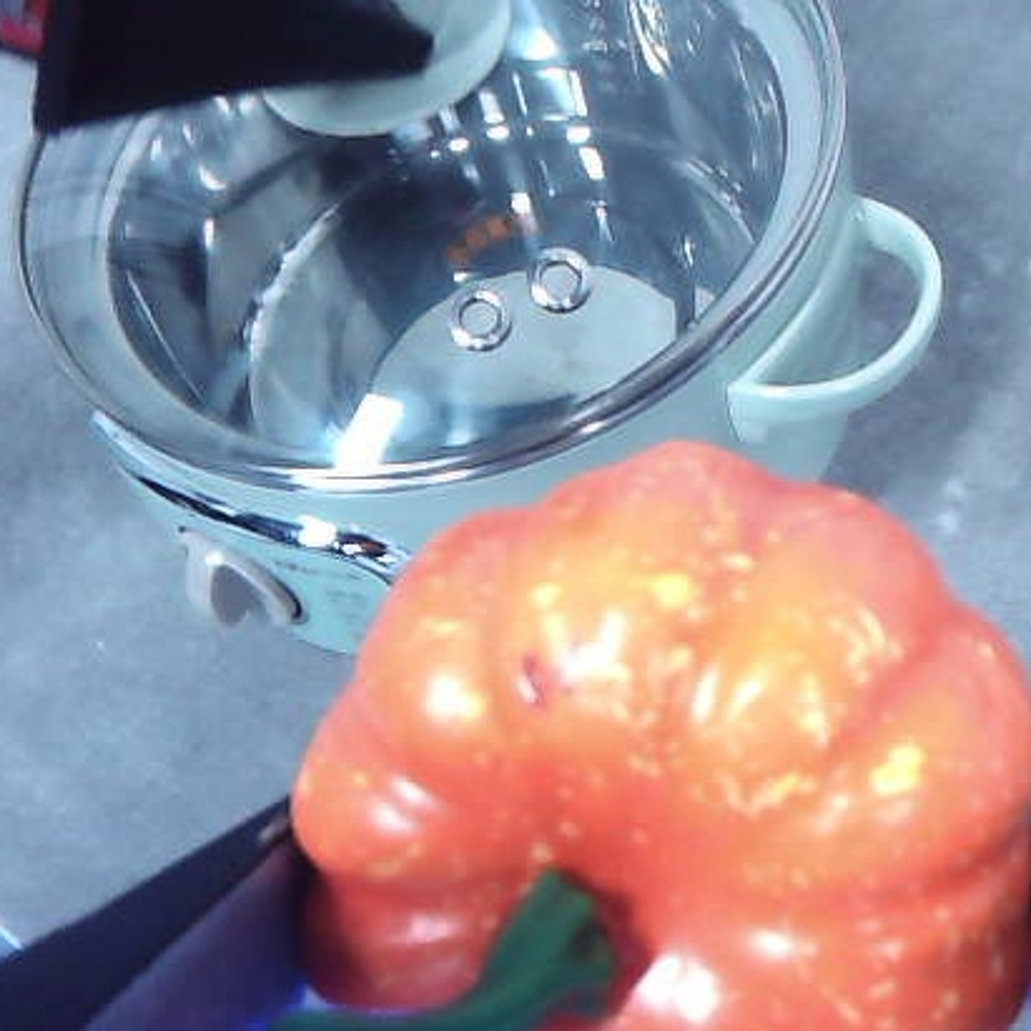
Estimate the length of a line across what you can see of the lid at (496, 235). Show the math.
Real size ≈ 22.5 cm
Opposite edges: (68, 362), (842, 133)
Apparent size = √((842 − 68)² + (362 − 133)²) = 807 px
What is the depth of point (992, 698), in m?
0.104
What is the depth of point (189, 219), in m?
0.394
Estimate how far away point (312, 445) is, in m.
0.412
